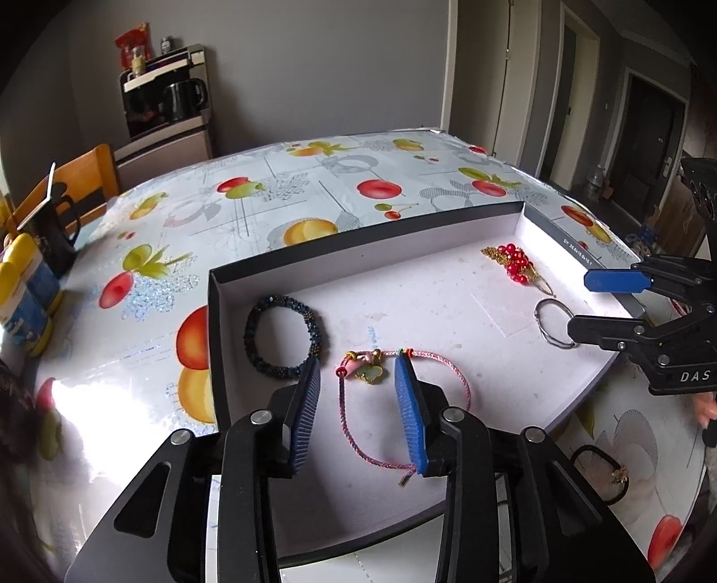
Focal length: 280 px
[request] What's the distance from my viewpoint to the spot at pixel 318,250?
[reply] Approx. 186 millimeters.
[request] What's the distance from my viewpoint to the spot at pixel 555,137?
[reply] Approx. 2102 millimeters.
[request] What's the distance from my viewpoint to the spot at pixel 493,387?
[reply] Approx. 145 millimeters.
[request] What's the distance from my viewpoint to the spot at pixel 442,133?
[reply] Approx. 568 millimeters.
